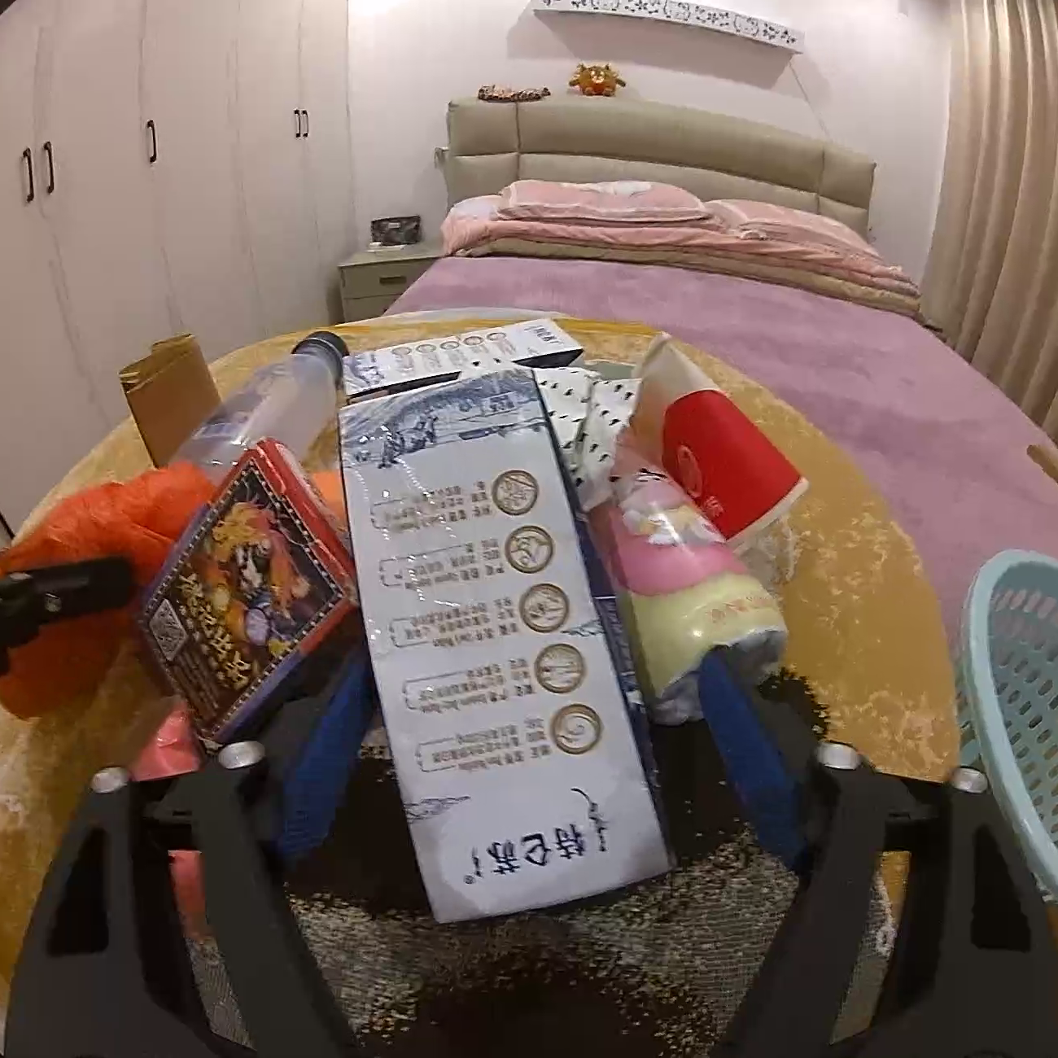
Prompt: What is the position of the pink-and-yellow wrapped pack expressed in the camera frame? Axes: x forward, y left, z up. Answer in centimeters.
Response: (12.8, -3.8, -1.7)

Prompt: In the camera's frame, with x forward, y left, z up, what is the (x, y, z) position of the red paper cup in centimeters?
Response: (15.8, -6.2, 2.2)

